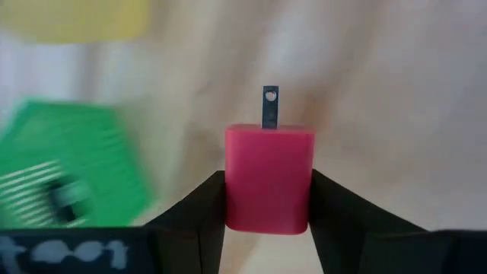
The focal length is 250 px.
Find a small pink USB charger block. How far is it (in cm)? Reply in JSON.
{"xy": [268, 148], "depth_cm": 8.8}
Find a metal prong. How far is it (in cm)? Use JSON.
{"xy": [271, 90], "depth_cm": 9.7}
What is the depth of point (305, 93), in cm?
13.2
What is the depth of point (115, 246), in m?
0.035
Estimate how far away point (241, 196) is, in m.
0.092
